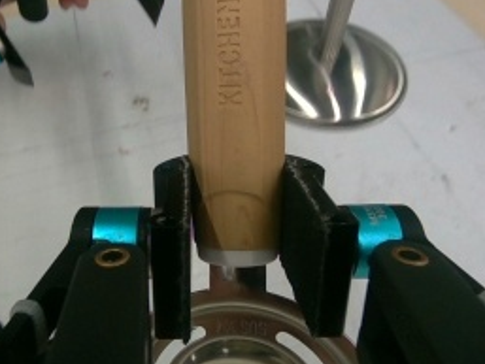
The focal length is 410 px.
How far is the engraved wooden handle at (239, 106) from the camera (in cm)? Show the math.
Physical size ≈ 2.1 cm
Edges: (187, 108), (283, 106)
Size in pixels = √((283 − 187)² + (108 − 106)²) = 96 px
Distance from the camera = focal length × physical size ÷ size in pixels = 410 × 2.1 ÷ 96 = 9.0 cm
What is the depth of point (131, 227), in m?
0.08
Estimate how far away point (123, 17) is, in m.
0.43
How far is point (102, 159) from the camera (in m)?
0.33
